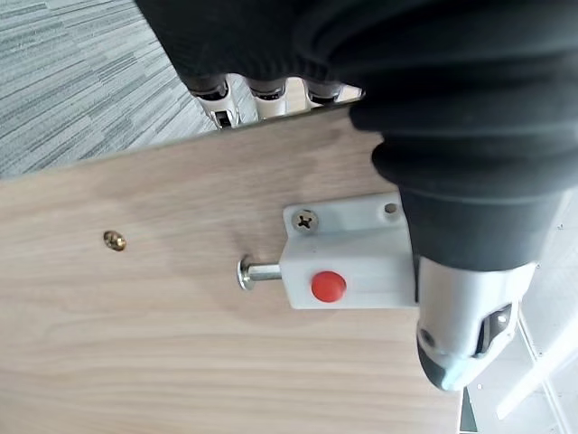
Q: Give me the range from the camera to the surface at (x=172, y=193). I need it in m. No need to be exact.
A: About 0.09 meters
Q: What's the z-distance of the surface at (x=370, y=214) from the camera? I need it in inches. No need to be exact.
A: About 4 inches
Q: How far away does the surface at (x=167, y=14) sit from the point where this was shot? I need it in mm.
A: About 64 millimeters
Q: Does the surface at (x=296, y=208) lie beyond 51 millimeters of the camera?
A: Yes
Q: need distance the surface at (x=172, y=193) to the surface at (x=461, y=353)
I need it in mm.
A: About 95 millimeters
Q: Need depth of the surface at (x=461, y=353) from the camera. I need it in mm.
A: About 71 millimeters
